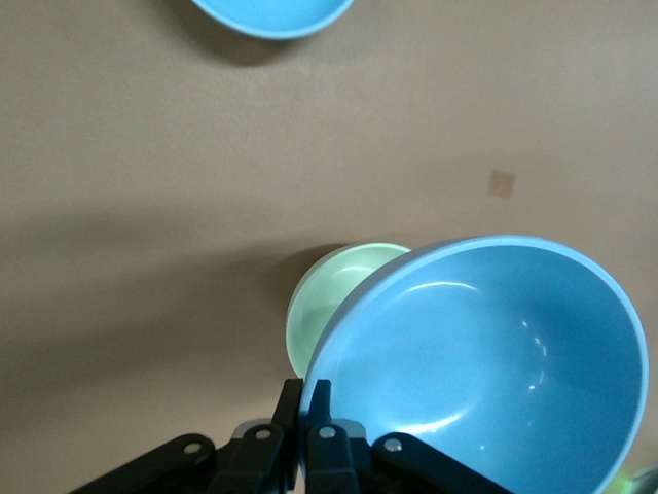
Measured from the camera, the farther of point 70,28 and the green bowl at 331,296 is the green bowl at 331,296.
The distance separating point 621,418 and the green bowl at 331,296 is roughly 22cm.
The depth of point 119,87 minus the depth of point 267,433 comes out to 15cm.
